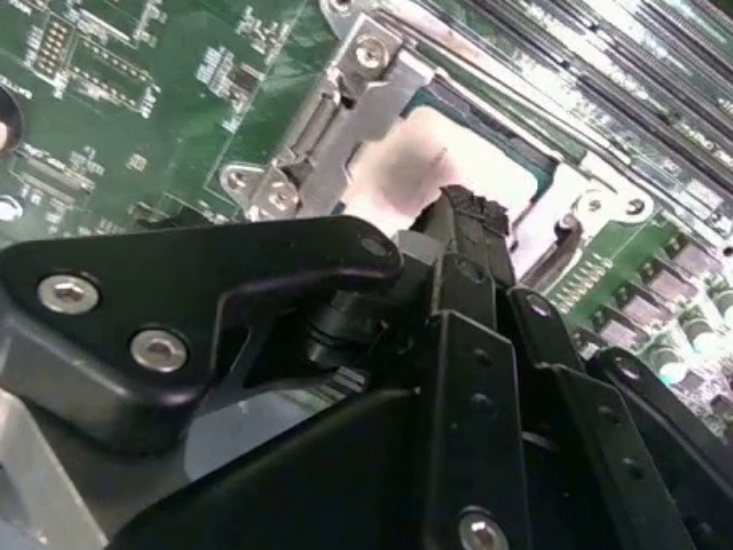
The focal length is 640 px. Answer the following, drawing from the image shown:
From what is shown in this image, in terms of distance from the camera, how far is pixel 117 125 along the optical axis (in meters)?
0.174

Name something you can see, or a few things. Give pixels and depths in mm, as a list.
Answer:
- green board [199, 60]: 162 mm
- cpu cover [318, 140]: 164 mm

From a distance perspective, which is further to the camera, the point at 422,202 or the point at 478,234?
the point at 422,202

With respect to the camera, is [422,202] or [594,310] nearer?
[422,202]

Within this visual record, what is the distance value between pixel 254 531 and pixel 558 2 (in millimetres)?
131

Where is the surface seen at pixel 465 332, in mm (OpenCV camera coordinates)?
(15, 9, 94)

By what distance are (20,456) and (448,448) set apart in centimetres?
4.7

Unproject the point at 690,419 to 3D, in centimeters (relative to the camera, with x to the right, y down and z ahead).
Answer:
(5.5, 2.5, 10.5)

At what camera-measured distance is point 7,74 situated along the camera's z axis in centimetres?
17.0

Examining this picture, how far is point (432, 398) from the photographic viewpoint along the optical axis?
8.0 centimetres

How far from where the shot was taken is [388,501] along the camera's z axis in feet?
0.233

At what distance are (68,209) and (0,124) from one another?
0.029 m

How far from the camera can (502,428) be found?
79mm

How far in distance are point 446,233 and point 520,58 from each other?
0.049m

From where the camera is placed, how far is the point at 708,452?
97mm

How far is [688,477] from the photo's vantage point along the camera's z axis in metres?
0.095

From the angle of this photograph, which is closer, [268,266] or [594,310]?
[268,266]

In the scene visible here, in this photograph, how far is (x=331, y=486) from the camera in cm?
6.9
